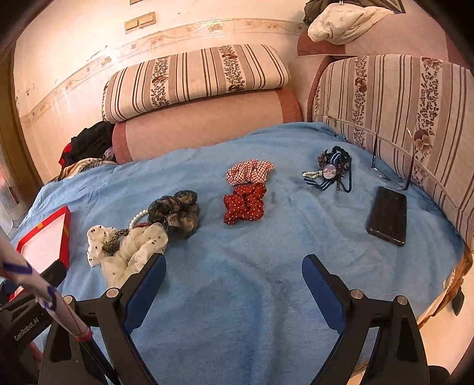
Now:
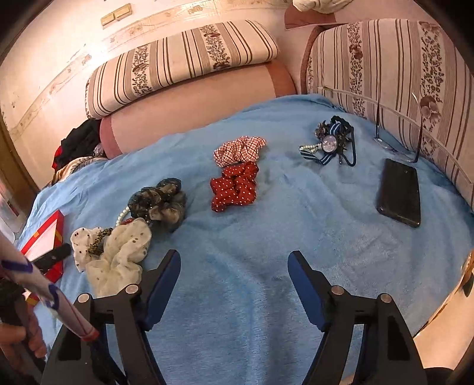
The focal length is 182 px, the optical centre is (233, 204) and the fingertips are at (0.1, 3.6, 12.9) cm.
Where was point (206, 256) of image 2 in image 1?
[218, 261]
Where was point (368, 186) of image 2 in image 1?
[361, 210]
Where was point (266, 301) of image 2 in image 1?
[272, 297]
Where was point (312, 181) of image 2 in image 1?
[312, 203]
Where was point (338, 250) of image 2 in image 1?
[330, 261]
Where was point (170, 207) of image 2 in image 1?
[186, 216]
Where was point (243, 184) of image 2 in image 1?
[253, 202]
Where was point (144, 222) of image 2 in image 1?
[161, 227]
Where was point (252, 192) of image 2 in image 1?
[260, 210]
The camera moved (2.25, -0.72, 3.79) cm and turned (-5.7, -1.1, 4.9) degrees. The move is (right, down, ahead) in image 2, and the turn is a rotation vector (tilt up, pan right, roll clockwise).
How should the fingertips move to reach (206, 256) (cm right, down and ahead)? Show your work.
Same point in image 1: (218, 261)
Lens distortion: small
Without the rotation = (218, 261) rotated by (5.7, 1.1, -4.9) degrees = (226, 243)
Parallax in x = 226 − 206 = 20 px
Pixels from centre = 226 − 233 = -7 px
Depth = (focal length × move right − pixels from centre × move ahead) ÷ parallax = (182 × 2.25 − (-7) × 3.79) ÷ 20 = (409.5 − (-26.53)) ÷ 20 = 436.03 ÷ 20 = 21.8 cm
Right of the camera ≈ -3.4 cm
Down from the camera ≈ 6.5 cm
From the fingertips = (right, down, depth) − fingertips = (-3.4, 6.5, 21.8) − (0.1, 3.6, 12.9) = (-3.5, 2.9, 8.9) cm
Between the fingers? no
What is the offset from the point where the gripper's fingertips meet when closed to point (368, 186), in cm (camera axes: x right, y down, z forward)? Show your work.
Same point in image 1: (361, 210)
Lens distortion: too large to triangulate
Depth by eye ≈ 22.9 cm
Right of the camera ≈ 21.4 cm
Down from the camera ≈ -2.9 cm
From the fingertips = (right, down, depth) − fingertips = (21.4, -2.9, 22.9) − (0.1, 3.6, 12.9) = (21.3, -6.5, 10.0) cm
Between the fingers? no
